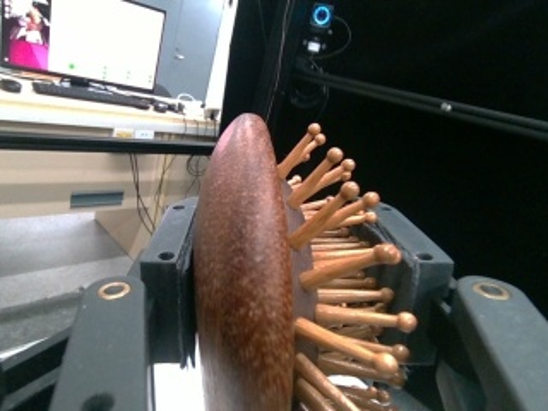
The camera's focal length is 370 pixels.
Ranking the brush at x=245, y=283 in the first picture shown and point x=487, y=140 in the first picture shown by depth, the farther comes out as point x=487, y=140 in the first picture shown.
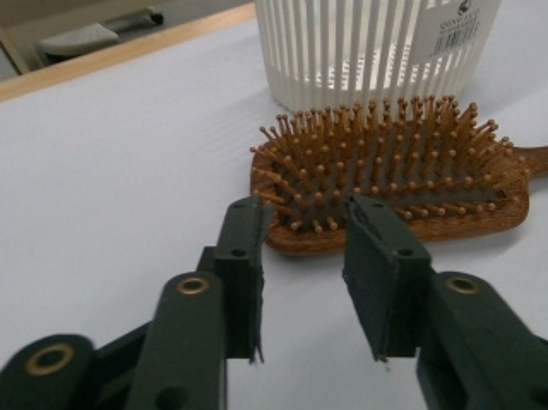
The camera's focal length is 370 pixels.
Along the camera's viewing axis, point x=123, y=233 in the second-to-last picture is 5.9 feet out.
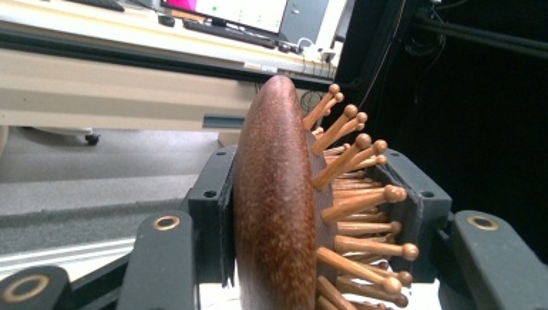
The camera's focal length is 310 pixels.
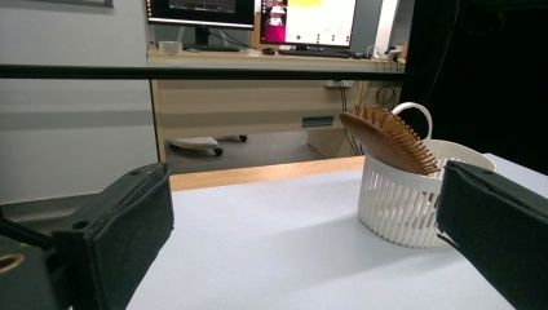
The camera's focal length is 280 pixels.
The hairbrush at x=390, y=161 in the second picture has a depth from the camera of 0.6 feet.
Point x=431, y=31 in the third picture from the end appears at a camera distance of 0.6 feet.
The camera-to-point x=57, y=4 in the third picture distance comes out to 3.3 feet.
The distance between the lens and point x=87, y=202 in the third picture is 4.2 feet.
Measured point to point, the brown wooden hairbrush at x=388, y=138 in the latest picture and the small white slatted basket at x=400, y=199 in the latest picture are 0.3 feet apart.
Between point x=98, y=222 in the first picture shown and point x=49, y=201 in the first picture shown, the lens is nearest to point x=49, y=201 in the first picture shown.
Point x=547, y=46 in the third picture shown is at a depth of 2.9 feet.
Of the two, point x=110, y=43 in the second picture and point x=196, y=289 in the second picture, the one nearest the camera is point x=196, y=289 in the second picture.
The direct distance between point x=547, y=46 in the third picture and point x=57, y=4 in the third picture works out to 5.0 feet.
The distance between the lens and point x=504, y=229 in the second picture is 0.6 feet.
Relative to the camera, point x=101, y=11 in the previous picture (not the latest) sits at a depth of 3.7 feet.
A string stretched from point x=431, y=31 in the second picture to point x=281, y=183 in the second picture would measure 0.4 feet.
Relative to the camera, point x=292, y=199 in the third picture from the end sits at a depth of 0.6 feet.
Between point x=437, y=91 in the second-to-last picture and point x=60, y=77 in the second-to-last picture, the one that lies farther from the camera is point x=437, y=91 in the second-to-last picture.
